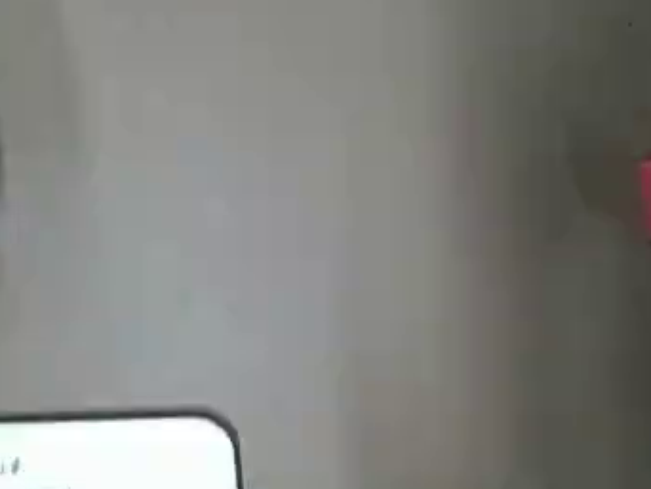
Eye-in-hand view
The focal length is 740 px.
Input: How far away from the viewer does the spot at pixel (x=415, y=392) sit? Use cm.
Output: 60.7cm
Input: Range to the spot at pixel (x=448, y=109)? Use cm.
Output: 56.6cm
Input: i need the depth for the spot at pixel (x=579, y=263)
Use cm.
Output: 58.3cm
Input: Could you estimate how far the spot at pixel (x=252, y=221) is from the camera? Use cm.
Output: 58.7cm
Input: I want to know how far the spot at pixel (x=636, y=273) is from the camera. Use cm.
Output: 58.3cm
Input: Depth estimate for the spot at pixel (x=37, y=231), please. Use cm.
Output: 59.4cm
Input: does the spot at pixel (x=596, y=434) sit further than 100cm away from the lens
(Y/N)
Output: N
